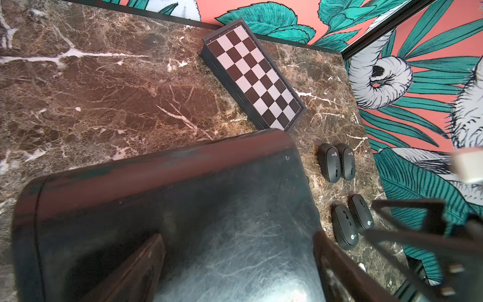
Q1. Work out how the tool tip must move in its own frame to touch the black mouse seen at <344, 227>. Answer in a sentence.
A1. It's 25.1 centimeters to the right, 24.7 centimeters down and 20.9 centimeters forward in the gripper's frame.

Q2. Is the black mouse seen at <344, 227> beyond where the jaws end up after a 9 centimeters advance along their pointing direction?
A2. yes

